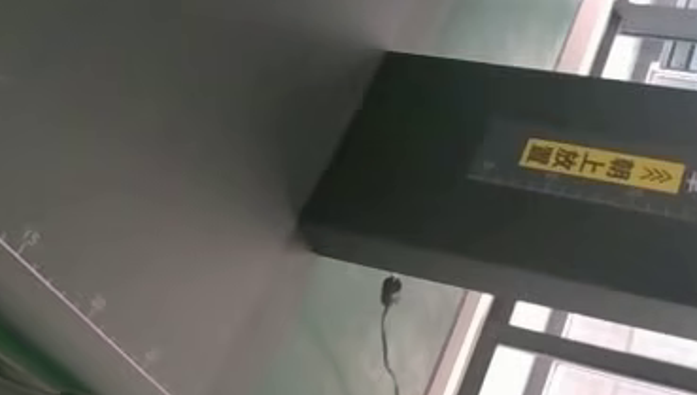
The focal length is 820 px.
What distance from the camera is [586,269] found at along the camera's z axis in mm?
419

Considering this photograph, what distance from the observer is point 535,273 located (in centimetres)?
42.8

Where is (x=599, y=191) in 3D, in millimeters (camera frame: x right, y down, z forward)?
(139, -3, 438)

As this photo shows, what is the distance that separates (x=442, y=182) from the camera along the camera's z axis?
1.539 ft

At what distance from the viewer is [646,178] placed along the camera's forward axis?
1.421ft

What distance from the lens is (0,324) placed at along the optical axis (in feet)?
1.058

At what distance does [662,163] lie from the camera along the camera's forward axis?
434 mm

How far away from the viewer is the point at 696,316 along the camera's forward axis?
1.309 feet

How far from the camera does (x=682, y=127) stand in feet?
1.450

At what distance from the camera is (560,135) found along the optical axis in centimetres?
46.4
